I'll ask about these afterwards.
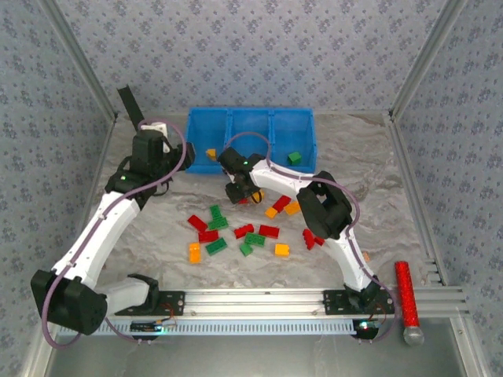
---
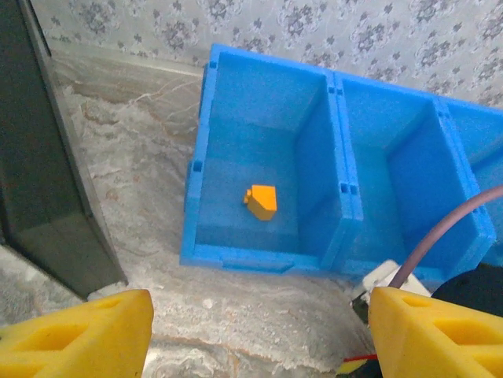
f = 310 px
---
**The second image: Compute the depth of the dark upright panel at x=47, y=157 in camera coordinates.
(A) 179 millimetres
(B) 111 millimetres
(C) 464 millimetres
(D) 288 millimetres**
(A)

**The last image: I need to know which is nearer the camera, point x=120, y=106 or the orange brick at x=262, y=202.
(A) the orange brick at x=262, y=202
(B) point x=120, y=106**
(A)

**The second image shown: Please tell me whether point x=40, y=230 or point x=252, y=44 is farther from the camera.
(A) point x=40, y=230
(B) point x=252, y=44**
(B)

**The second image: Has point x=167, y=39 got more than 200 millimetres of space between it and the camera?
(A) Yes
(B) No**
(A)

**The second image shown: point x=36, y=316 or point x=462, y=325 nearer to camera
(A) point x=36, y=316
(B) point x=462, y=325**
(B)

